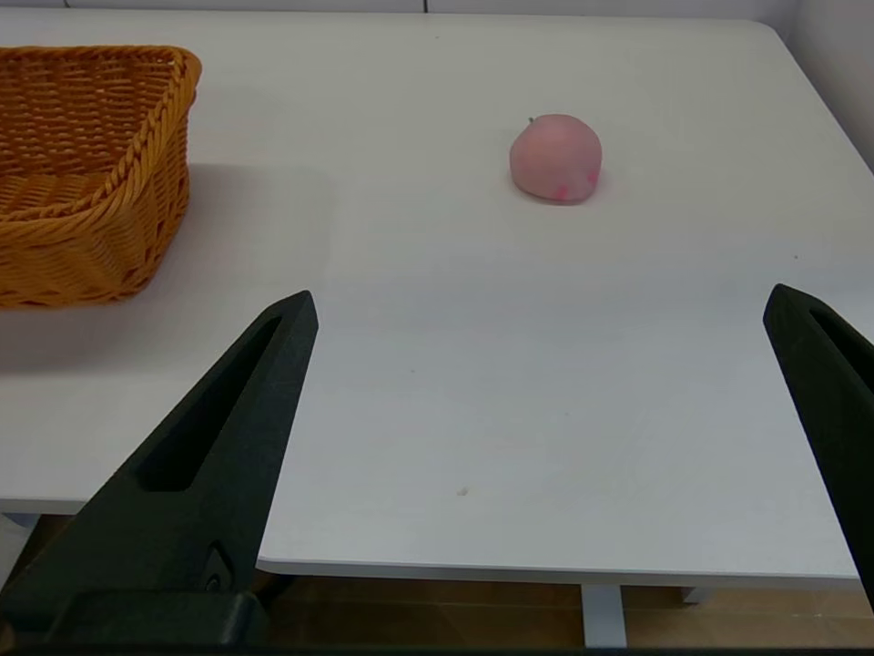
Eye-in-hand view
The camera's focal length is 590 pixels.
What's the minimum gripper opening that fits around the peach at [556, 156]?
~6.5 cm
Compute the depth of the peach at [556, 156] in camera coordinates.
~39.5 cm
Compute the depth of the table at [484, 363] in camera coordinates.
~31.6 cm
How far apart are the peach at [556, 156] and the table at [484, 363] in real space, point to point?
~16.4 cm
